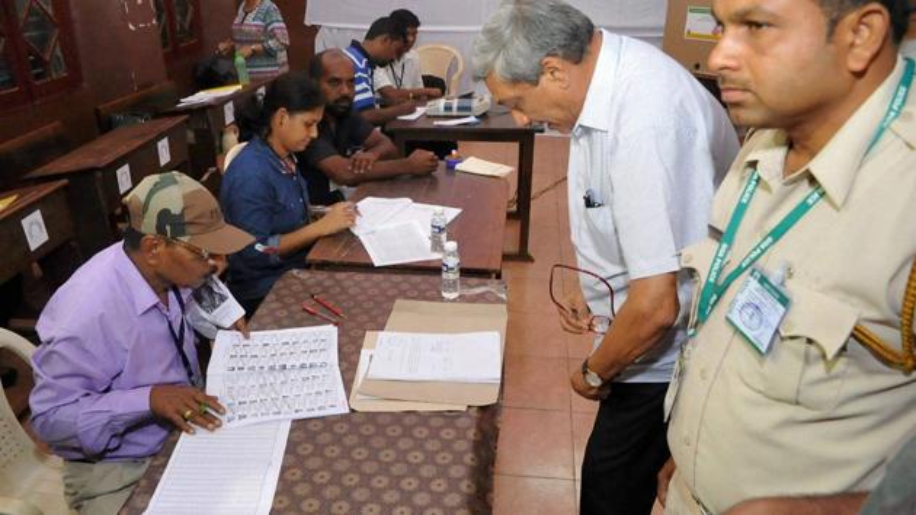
Tell me how wide the photo id badge seen at (758, 310) is.
=> 0.08m.
How long does the camouflage cap seen at (182, 213) measure from end to end?
=> 0.27m.
I'm curious how wide the brown folder seen at (442, 325) is.
=> 0.31m.
